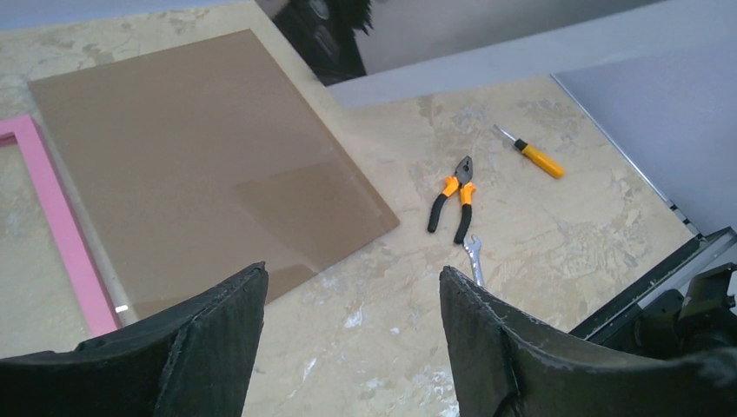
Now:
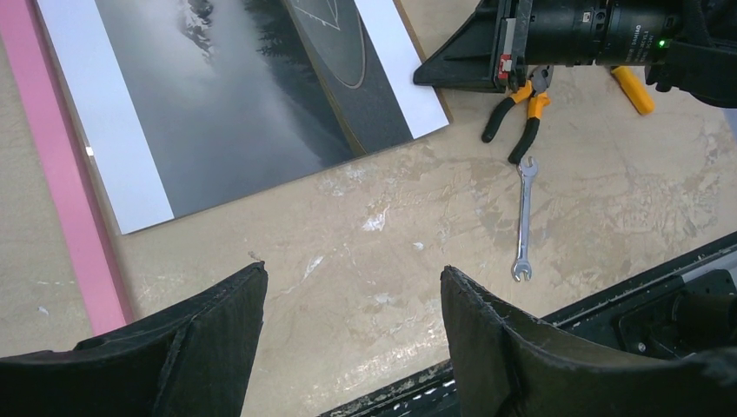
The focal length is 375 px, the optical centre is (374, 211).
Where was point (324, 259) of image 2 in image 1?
[317, 360]
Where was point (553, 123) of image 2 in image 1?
[484, 204]
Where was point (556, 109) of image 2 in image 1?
[484, 192]
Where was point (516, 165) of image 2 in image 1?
[462, 244]
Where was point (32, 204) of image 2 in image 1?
hidden
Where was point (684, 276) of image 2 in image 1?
[640, 303]
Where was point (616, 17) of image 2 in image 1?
moved
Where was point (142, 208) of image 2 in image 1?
hidden
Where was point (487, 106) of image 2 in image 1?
[426, 204]
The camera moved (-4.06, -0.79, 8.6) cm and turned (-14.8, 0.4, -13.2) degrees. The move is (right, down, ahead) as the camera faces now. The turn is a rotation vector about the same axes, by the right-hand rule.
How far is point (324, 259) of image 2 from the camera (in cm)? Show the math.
In image 1: (317, 360)
Lens distortion: small
Without the rotation = (317, 360) rotated by (14.8, -0.4, 13.2) degrees = (298, 241)
Disparity in x = 298 - 324 = -26 px
Pixels from centre = 298 - 374 = -76 px
Depth = (focal length · move right - pixels from centre · move ahead) / disparity = (375 · (-4.06) - (-76) · 8.6) / (-26) = (-1522.5 - (-653.6)) / (-26) = -868.9 / (-26) = 33.4 cm
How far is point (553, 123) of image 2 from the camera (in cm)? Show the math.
In image 1: (484, 204)
Lens distortion: small
Without the rotation = (484, 204) rotated by (14.8, -0.4, 13.2) degrees = (494, 132)
Disparity in x = 494 - 553 = -59 px
Pixels from centre = 494 - 374 = 120 px
Depth = (focal length · move right - pixels from centre · move ahead) / disparity = (375 · (-4.06) - 120 · 8.6) / (-59) = (-1522.5 - 1032) / (-59) = -2554.5 / (-59) = 43.3 cm
